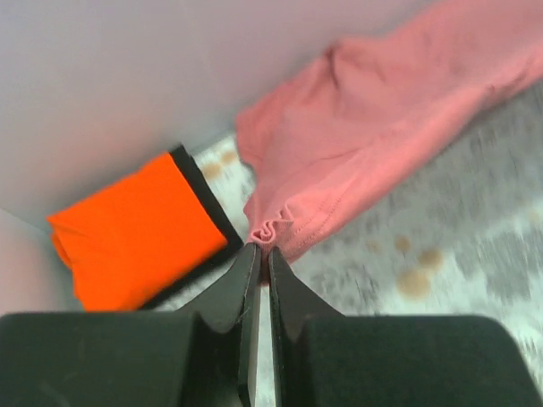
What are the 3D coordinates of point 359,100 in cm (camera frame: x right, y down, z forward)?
(12.9, -15.1, 52.1)

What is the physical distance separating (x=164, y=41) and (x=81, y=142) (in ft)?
0.624

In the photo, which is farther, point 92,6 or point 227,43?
point 227,43

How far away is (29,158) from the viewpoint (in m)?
0.484

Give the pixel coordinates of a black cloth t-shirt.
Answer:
(210, 203)

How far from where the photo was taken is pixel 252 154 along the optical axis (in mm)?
582

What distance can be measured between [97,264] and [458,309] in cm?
47.6

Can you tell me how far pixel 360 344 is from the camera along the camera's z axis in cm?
3.2

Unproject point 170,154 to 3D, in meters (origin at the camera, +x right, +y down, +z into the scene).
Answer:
(-0.167, -0.081, 0.578)

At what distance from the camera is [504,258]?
1.422 ft

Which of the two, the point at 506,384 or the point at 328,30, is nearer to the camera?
the point at 506,384

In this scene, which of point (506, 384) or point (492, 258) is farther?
point (492, 258)

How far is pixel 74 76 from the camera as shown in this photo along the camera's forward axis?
0.443m

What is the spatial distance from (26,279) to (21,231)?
95 millimetres

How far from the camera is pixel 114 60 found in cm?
45.6

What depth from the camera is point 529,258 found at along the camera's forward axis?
428 mm

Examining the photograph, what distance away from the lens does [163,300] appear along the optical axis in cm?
49.0

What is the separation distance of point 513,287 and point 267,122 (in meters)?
0.415
